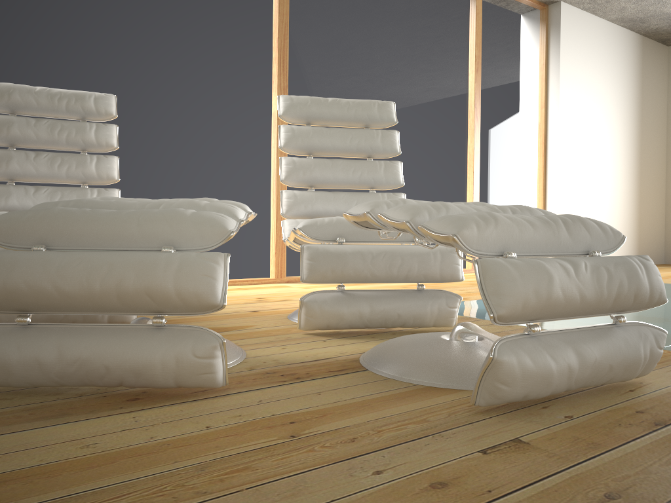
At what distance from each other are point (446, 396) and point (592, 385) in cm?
31

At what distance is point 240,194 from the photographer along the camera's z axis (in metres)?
3.55

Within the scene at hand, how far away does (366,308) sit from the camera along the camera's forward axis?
6.31 feet

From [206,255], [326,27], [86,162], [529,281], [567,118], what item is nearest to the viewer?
[529,281]

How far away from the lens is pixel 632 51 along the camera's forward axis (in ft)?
19.9

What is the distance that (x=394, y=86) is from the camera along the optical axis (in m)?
4.29

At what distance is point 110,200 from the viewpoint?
151 centimetres

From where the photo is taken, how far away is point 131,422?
105 centimetres

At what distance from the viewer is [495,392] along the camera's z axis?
1101 mm

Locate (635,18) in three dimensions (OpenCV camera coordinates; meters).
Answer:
(2.95, -2.11, 5.69)

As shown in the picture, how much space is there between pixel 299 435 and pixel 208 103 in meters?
2.76

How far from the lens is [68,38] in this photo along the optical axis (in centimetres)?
296

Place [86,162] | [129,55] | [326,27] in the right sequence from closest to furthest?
[86,162] < [129,55] < [326,27]

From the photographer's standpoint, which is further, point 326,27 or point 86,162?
point 326,27

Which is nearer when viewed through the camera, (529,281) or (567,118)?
(529,281)

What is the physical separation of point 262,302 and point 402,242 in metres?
0.98

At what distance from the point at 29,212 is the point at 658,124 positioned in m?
6.75

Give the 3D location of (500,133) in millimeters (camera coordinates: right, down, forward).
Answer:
(1434, -874, 5032)

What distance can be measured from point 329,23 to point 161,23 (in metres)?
1.19

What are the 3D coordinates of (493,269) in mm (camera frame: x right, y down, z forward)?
(302, 68, 1107)

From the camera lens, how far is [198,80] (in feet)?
11.1

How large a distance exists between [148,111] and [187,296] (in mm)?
2304

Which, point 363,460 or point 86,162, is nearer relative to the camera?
point 363,460
